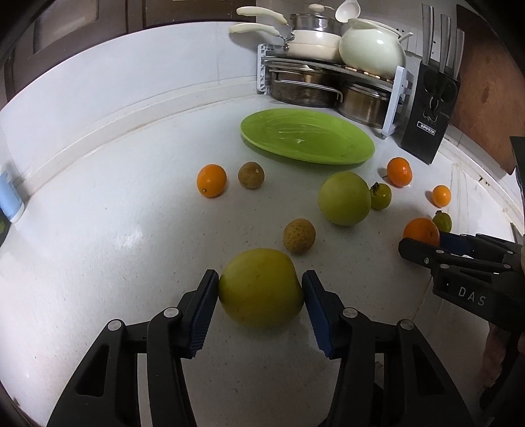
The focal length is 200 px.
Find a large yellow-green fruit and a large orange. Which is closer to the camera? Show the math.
Large yellow-green fruit: pixel (259, 288), depth ≈ 9.5 cm
Large orange: pixel (423, 230), depth ≈ 13.5 cm
Comparison: 9.5 < 13.5
Answer: large yellow-green fruit
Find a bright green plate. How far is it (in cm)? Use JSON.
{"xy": [307, 135], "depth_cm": 30.9}
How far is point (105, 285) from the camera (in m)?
0.132
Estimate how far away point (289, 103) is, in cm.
46.5
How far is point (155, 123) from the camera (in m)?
0.382
